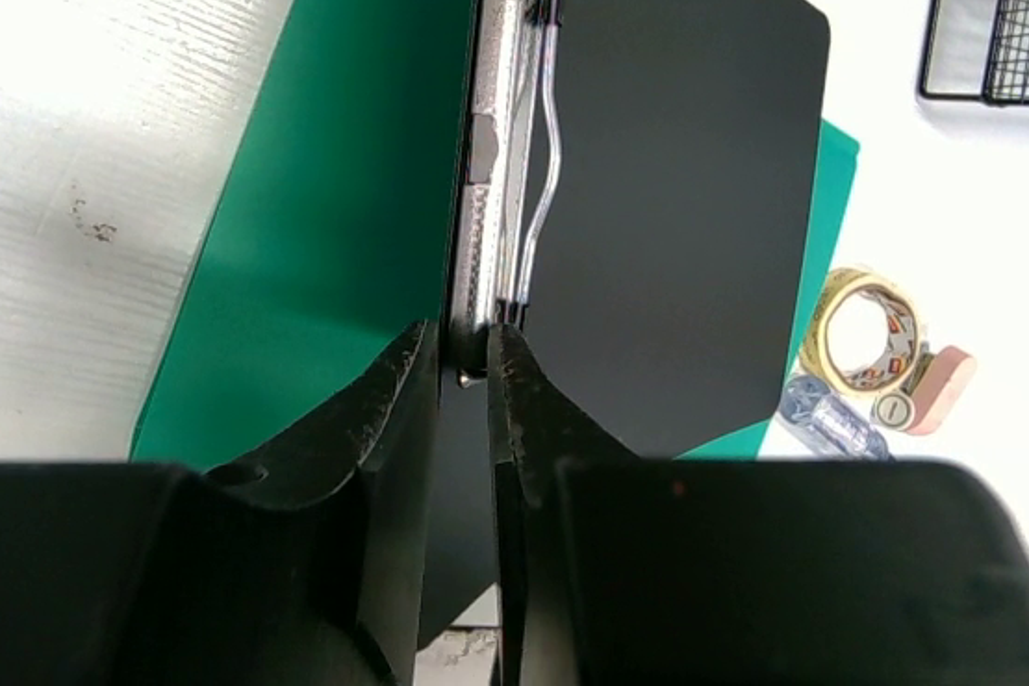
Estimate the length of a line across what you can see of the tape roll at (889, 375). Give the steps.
True size ≈ 7.4 cm
Opposite edges: (843, 394), (888, 282)
Size in pixels = √((888 − 843)² + (394 − 282)²) = 121 px
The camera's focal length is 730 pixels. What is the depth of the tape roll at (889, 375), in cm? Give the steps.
Distance = focal length × true size / size in pixels = 730 × 7.4 / 121 = 44.6 cm
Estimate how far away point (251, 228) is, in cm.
25.8
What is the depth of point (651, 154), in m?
0.28
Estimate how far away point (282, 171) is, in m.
0.26
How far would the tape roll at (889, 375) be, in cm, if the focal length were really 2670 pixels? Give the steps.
Distance = focal length × true size / size in pixels = 2670 × 7.4 / 121 = 163.3 cm
